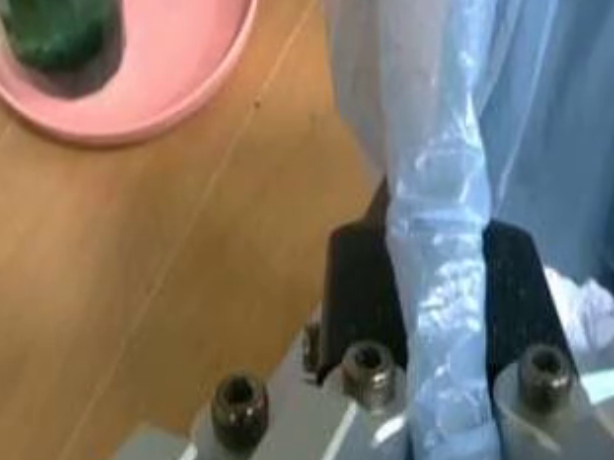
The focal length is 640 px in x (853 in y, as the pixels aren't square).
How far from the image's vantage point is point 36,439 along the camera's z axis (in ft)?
1.317

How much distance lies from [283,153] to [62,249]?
0.511 feet

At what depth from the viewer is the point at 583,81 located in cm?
21.8

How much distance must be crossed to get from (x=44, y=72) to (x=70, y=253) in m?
0.095

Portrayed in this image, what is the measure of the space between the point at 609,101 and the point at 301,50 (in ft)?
0.974

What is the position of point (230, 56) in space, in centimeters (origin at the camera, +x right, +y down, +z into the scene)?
(-5.4, -9.3, 45.8)

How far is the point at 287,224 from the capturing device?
0.446 meters

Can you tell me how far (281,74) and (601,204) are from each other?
0.282 m

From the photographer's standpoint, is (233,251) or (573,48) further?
(233,251)

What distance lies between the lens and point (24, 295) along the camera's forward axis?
1.403 feet

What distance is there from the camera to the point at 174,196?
450mm

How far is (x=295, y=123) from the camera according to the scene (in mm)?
469

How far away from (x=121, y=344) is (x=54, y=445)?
0.189 ft

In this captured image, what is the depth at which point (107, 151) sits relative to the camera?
459 millimetres

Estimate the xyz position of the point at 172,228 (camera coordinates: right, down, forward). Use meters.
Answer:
(-0.090, -0.001, 0.443)

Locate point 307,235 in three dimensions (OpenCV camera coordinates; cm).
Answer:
(0.1, 0.3, 44.4)

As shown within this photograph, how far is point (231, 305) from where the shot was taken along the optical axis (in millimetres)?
428

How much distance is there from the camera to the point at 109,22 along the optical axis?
449 millimetres

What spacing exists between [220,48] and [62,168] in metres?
0.127
